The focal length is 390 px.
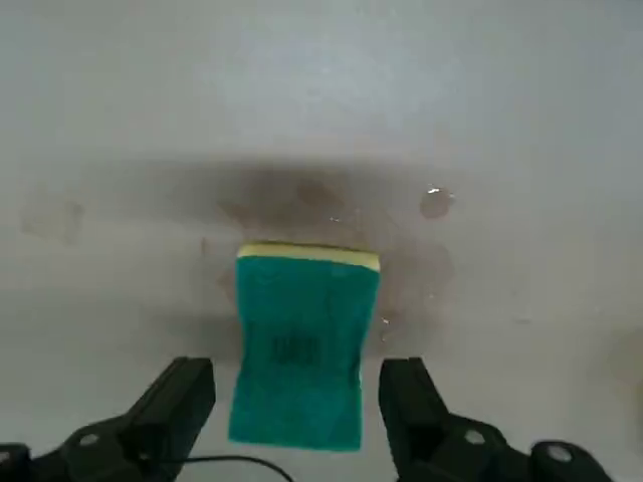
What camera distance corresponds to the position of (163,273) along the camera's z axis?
0.681 ft

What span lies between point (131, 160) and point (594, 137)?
0.752 feet

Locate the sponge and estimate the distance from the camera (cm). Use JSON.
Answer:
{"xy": [302, 342], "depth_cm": 18.7}

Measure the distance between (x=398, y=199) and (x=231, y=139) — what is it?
0.088m

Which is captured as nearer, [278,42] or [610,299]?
[278,42]

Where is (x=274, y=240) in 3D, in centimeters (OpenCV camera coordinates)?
(-2.6, -0.2, 20.3)

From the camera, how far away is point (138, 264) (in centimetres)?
20.6

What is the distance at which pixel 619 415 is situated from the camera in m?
0.238

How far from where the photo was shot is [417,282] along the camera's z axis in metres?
0.211

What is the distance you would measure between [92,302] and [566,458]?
221 mm

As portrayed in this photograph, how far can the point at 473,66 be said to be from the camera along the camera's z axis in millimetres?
181

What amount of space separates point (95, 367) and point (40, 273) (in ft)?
0.201

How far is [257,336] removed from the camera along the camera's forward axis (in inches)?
7.36

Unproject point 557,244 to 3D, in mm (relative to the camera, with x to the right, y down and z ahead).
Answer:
(124, 0, 207)

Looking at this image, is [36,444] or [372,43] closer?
[372,43]

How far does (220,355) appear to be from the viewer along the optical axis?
0.222 meters

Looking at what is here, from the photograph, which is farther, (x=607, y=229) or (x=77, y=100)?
(x=607, y=229)

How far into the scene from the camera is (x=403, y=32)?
0.176 meters
